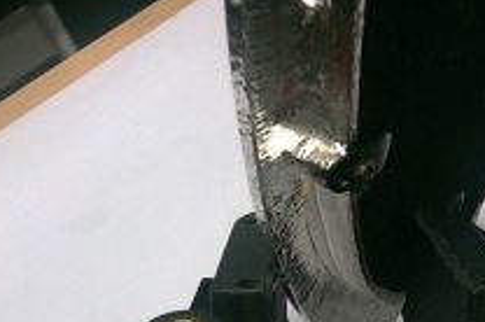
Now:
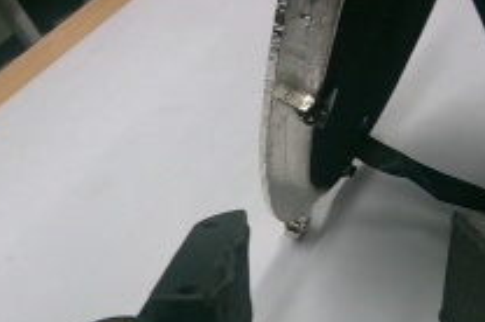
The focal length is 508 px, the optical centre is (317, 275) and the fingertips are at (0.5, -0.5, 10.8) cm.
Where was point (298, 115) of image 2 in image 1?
[320, 176]
